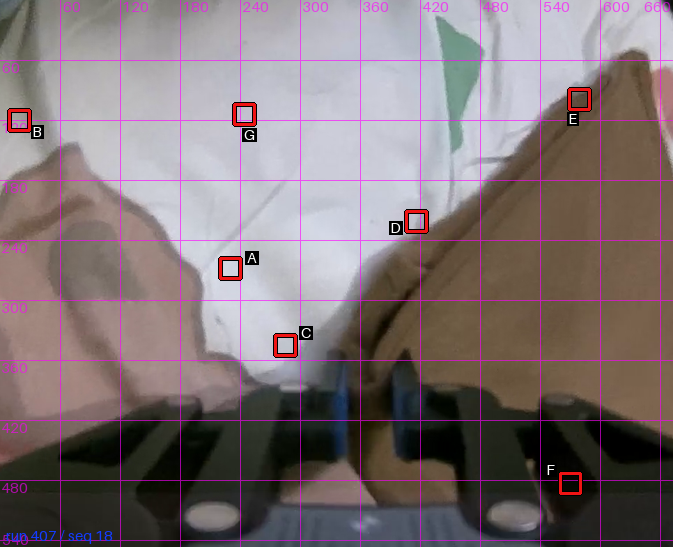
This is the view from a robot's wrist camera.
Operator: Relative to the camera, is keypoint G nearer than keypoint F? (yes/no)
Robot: No
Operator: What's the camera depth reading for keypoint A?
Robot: Looks like 5.9 inches.
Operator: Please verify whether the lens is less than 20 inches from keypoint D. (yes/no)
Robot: Yes
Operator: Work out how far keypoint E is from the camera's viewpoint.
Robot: 10.4 inches or so.
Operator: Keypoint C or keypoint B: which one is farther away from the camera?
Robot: Keypoint C is further.
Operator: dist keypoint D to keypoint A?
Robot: I get 3.0 inches.
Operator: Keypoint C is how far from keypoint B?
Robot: 4.0 inches
